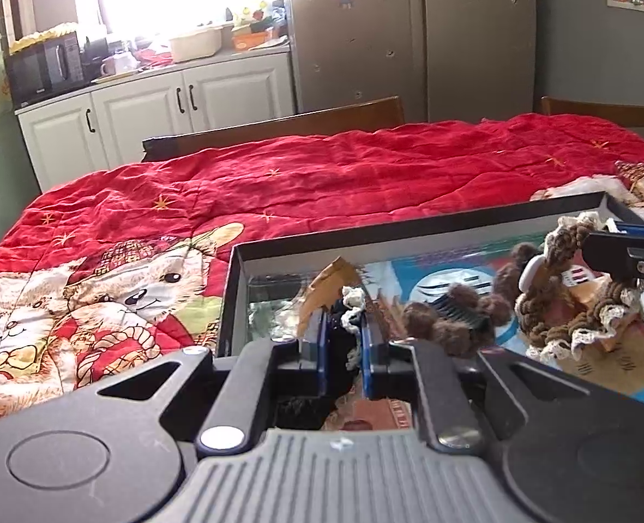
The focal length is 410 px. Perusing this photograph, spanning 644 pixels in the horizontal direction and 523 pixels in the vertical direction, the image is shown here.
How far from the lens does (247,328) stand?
10.22 inches

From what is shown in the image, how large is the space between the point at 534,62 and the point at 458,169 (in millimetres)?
1244

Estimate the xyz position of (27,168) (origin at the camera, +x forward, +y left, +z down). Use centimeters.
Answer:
(167.8, 155.6, -44.1)

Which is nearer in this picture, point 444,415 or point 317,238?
point 444,415

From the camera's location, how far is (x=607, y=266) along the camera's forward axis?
160 mm

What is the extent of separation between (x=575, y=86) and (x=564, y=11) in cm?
29.0

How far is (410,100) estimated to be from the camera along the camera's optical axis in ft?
4.311

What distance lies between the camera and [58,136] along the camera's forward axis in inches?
61.08

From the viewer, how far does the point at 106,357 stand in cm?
25.3

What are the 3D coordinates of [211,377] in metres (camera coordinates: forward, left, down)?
(0.092, 0.026, 0.028)

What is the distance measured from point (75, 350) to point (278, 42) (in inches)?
63.94

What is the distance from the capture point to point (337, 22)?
1145 millimetres

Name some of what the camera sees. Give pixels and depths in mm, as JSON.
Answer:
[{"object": "scrunchie", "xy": [560, 296], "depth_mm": 234}, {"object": "red blanket", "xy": [348, 171], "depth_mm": 434}]

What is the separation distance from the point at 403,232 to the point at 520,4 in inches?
55.19

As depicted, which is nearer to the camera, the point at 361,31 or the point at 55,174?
the point at 361,31

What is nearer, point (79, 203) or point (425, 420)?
point (425, 420)

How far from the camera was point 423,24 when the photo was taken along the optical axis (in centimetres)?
116.9

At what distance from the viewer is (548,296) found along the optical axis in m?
0.220
